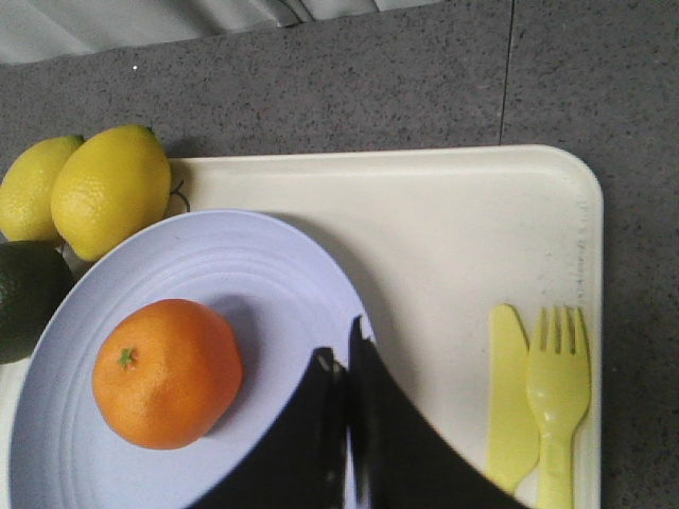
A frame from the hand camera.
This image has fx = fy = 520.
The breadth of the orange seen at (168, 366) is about 2.6 in.
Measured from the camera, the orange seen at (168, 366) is 9.3 in away.
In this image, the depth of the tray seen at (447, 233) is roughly 10.9 in.
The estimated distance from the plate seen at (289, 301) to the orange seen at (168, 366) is 3.2 in.
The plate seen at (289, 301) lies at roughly 11.7 in from the camera.
